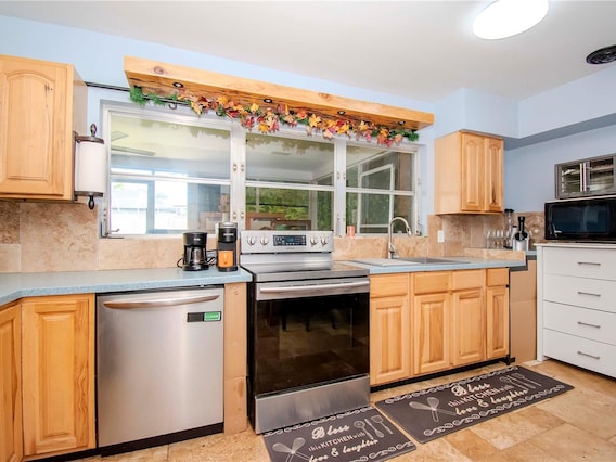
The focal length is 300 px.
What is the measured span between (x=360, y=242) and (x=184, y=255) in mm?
1559

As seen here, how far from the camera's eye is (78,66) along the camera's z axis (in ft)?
6.84

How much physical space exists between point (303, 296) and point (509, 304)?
2008 mm

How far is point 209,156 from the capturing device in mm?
2529

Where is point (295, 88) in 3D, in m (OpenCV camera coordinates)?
(-0.10, -1.11, 2.38)

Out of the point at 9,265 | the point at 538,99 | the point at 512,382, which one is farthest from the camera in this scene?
the point at 538,99

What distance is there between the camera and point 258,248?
226cm

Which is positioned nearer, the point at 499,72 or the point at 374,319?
the point at 374,319

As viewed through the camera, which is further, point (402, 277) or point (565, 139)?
point (565, 139)

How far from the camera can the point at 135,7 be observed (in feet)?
6.12

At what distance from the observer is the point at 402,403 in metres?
2.08

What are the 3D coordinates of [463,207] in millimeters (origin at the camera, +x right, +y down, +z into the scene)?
(1515, -227, 2946)

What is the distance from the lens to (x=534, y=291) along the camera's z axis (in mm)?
2804

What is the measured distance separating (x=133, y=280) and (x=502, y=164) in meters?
3.45

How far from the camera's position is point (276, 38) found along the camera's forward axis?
215 centimetres

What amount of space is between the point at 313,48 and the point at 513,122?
7.41 ft

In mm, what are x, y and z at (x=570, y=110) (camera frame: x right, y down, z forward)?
(2400, -1103, 2752)

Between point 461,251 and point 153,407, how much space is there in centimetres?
313

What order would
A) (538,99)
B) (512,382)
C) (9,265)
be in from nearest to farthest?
1. (9,265)
2. (512,382)
3. (538,99)

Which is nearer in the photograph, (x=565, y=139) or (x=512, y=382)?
(x=512, y=382)

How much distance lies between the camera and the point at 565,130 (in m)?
2.93

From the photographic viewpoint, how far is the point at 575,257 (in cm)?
255

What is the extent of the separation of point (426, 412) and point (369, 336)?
1.91 feet
